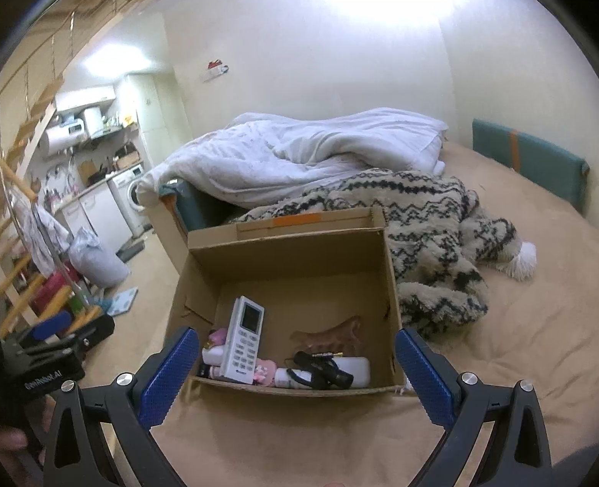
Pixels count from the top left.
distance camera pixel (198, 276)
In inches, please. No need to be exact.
14 inches
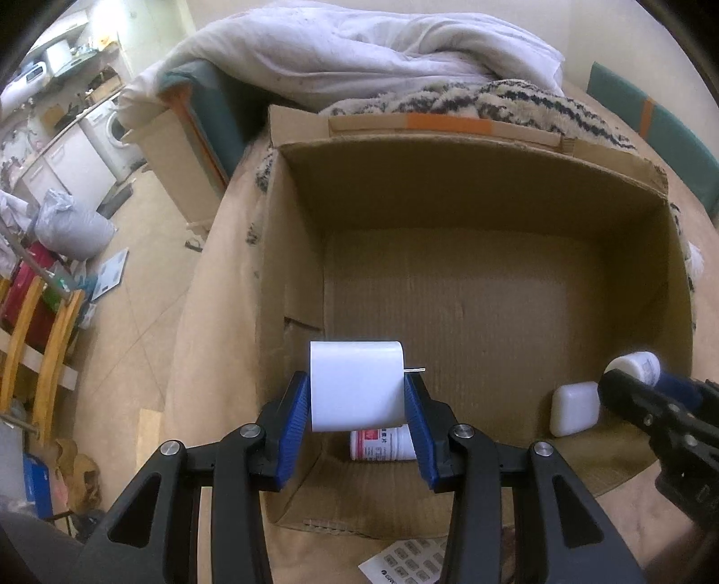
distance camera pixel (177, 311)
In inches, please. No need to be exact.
34 inches
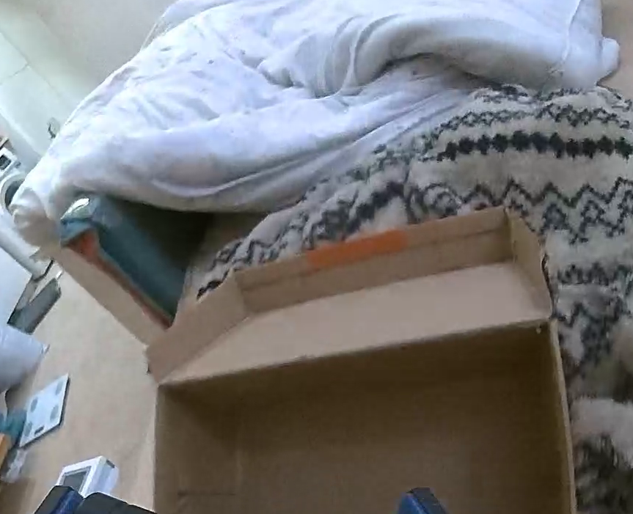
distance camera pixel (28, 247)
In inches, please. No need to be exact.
99 inches
